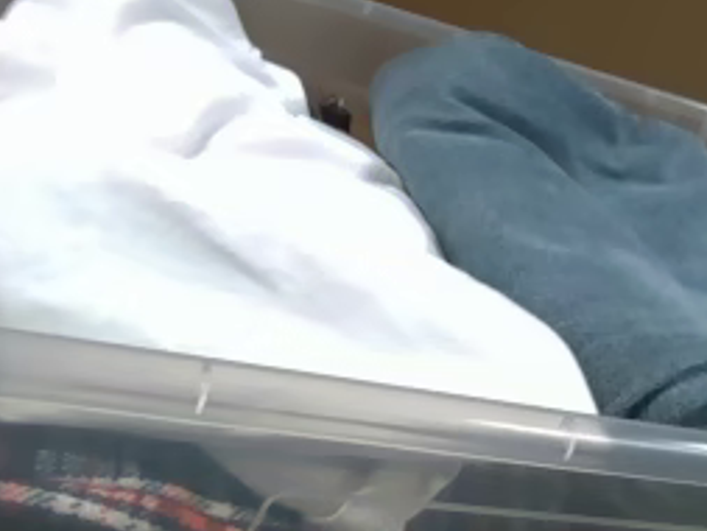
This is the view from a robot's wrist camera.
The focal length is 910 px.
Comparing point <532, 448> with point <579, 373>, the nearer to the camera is point <532, 448>.
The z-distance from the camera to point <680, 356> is 25.3 centimetres.
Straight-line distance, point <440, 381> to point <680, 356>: 7.8 centimetres.
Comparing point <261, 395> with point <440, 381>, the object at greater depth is point <440, 381>.
